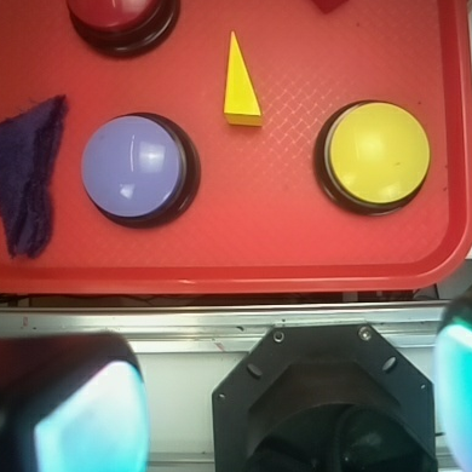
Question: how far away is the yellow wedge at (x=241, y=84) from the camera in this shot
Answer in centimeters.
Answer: approximately 28.5 centimeters

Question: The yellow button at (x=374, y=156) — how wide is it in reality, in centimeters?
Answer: approximately 7.4 centimeters

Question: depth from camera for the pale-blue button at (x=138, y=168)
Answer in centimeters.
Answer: approximately 27.5 centimeters

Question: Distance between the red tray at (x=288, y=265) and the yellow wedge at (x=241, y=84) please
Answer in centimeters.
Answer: approximately 13.8 centimeters

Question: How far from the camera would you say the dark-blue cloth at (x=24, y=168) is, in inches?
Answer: approximately 11.6 inches

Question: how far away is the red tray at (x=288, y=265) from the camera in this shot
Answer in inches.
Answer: approximately 12.0 inches

